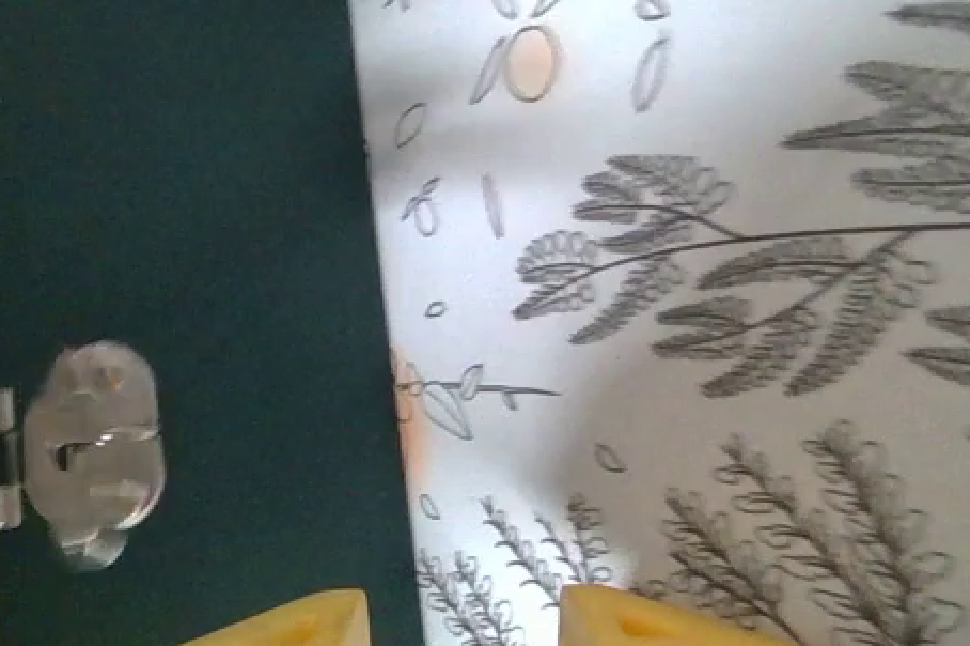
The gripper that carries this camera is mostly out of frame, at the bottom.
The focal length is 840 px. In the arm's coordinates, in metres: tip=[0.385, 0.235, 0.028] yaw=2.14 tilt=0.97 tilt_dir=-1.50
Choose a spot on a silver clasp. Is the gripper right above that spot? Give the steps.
Silver clasp: pixel (1, 469)
Spot straight below the gripper: (570, 589)
Offset right in the picture: about -0.027 m
Offset up in the picture: about 0.019 m
Picture right, in the arm's axes = (cos(yaw), sin(yaw)) = (cos(2.14), sin(2.14)) = (-0.539, 0.842)
Picture up, in the arm's axes = (-sin(yaw), cos(yaw)) = (-0.842, -0.539)
Move = offset right * picture right + offset up * picture up = -0.027 * (-0.539, 0.842) + 0.019 * (-0.842, -0.539) = (-0.001, -0.033) m
Target = tip + move = (0.385, 0.235) + (-0.001, -0.033) = (0.384, 0.202) m
Distance to move = sqrt((-0.001)^2 + (-0.033)^2) = 0.033 m
Lined up (within 0.02 m)? 0.033 >= 0.02, so no
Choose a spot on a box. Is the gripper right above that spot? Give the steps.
Box: pixel (65, 180)
Spot straight below the gripper: (570, 589)
Offset right in the picture: about -0.033 m
Offset up in the picture: about 0.051 m
Picture right, in the arm's axes = (cos(yaw), sin(yaw)) = (cos(2.14), sin(2.14)) = (-0.539, 0.842)
Picture up, in the arm's axes = (-sin(yaw), cos(yaw)) = (-0.842, -0.539)
Move = offset right * picture right + offset up * picture up = -0.033 * (-0.539, 0.842) + 0.051 * (-0.842, -0.539) = (-0.025, -0.055) m
Target = tip + move = (0.385, 0.235) + (-0.025, -0.055) = (0.360, 0.180) m
Distance to move = sqrt((-0.025)^2 + (-0.055)^2) = 0.060 m
Lined up (within 0.02 m)? 0.060 >= 0.02, so no
